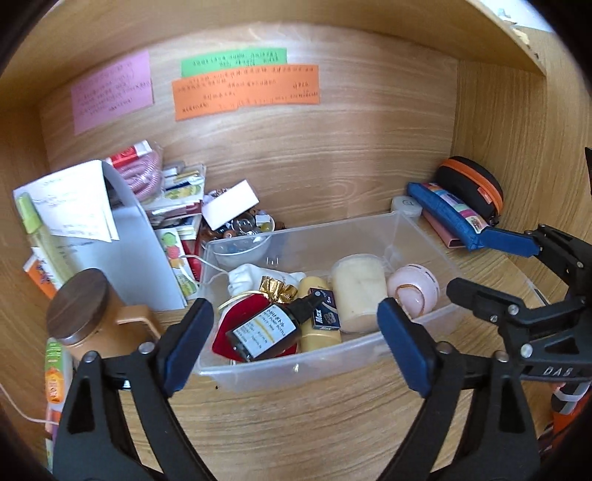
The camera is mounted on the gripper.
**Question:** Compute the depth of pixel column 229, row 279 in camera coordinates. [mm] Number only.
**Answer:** 236

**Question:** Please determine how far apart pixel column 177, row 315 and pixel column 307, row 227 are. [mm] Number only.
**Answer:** 202

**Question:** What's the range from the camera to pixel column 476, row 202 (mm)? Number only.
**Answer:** 300

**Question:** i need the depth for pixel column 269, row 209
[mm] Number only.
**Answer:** 368

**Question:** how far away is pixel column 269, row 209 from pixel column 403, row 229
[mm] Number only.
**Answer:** 209

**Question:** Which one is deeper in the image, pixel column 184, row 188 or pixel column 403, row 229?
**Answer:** pixel column 403, row 229

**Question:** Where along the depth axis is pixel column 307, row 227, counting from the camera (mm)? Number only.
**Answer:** 268

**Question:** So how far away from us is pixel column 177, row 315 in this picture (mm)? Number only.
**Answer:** 255

